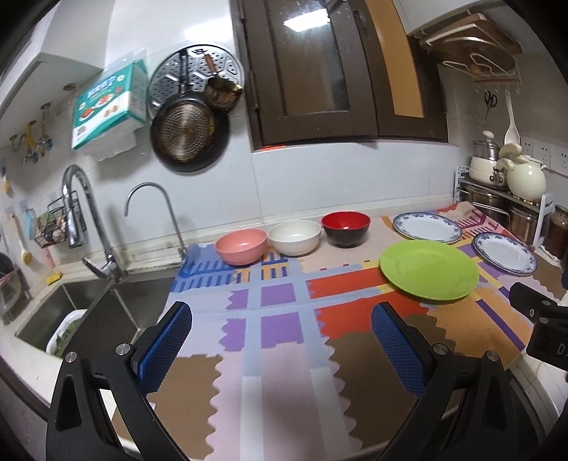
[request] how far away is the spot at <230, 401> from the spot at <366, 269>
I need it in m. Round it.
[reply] It comes to 0.34m.
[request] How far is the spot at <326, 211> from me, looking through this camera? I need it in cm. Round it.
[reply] Maybe 63cm.
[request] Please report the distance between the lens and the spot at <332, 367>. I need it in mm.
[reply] The depth is 233mm.
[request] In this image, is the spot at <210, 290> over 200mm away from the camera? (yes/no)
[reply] Yes.
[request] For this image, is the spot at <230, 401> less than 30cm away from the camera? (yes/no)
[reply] Yes.
